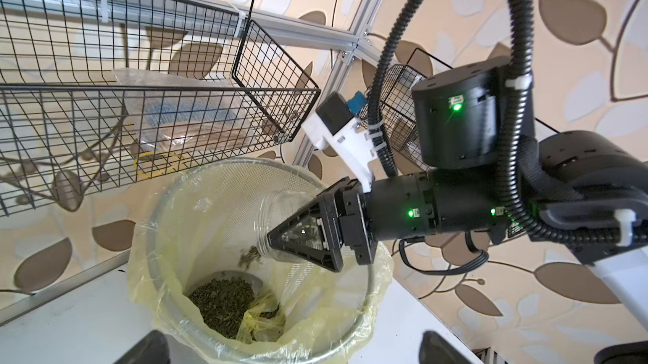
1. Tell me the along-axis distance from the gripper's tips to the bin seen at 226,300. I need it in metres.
Roughly 0.292 m.
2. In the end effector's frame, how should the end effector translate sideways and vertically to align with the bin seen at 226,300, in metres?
The gripper should go 0.129 m to the left and 0.292 m down.
